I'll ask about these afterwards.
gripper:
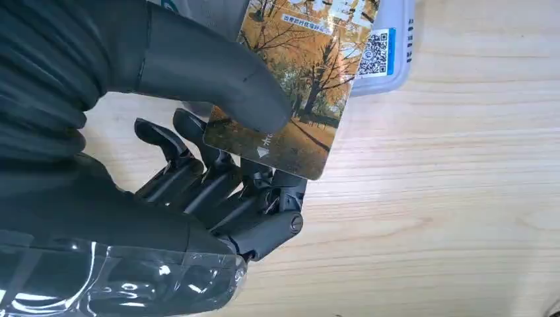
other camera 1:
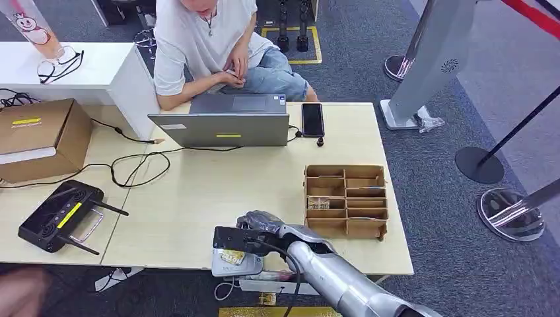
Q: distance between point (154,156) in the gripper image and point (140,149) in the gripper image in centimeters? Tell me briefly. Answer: approx 1.1 cm
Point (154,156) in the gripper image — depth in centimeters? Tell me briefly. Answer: Somewhere near 22.0 cm.
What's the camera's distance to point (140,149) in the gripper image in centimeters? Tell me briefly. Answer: Estimated at 21.6 cm.
